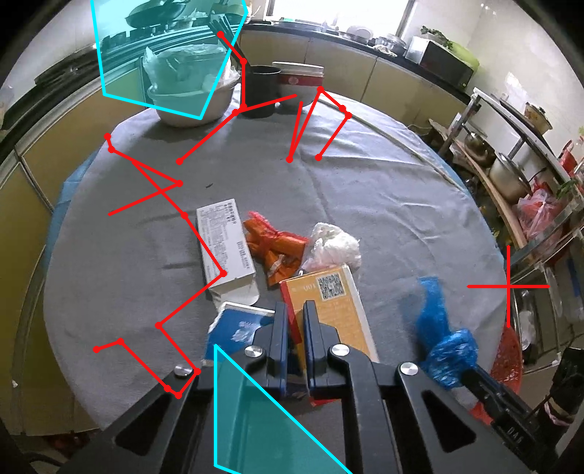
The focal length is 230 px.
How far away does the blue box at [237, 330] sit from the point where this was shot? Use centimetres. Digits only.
15.8

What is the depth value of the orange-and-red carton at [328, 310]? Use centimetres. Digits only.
12.8

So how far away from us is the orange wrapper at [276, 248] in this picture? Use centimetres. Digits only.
21.8

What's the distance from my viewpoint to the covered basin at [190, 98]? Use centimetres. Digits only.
27.6

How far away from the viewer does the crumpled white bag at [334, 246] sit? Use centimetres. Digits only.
18.6

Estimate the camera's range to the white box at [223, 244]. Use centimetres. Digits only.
21.2

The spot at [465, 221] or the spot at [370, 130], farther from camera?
spot at [370, 130]

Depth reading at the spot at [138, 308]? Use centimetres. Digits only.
18.1

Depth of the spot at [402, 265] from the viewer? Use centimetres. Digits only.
26.6

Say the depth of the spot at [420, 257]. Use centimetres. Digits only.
28.0

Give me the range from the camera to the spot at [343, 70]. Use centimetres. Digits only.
103.7

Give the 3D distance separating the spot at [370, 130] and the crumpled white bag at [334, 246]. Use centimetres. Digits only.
41.7

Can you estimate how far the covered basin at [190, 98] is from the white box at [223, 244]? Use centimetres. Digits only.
26.9

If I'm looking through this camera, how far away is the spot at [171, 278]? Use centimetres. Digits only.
20.4

